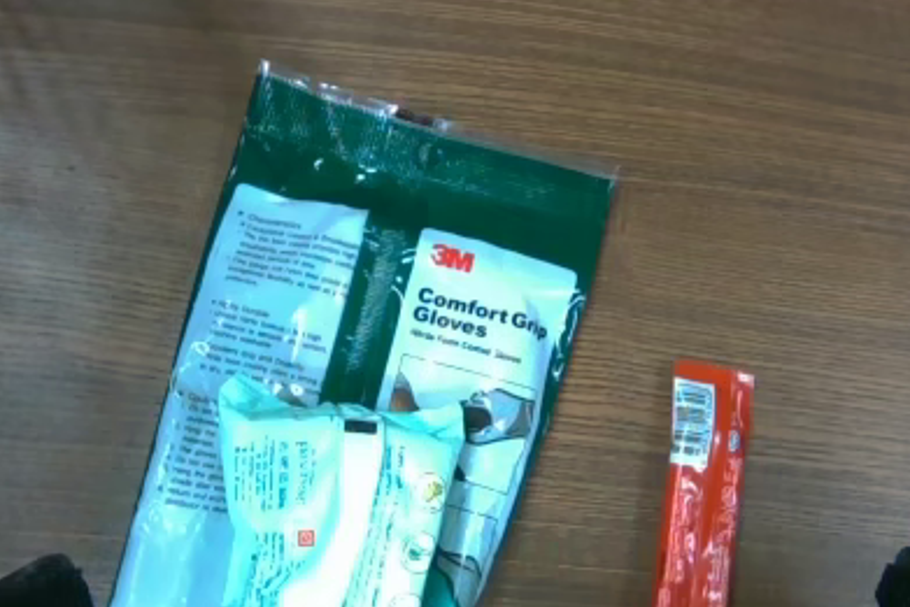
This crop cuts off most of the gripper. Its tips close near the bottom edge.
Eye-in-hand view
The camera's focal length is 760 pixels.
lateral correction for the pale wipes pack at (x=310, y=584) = Left
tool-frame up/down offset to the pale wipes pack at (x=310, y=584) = 10.2 cm down
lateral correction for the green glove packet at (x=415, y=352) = Left
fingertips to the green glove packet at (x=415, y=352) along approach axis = 16.8 cm
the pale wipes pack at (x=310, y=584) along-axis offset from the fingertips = 10.5 cm
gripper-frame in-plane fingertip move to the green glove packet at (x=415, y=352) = 2.5 cm to the left; 5.3 cm down
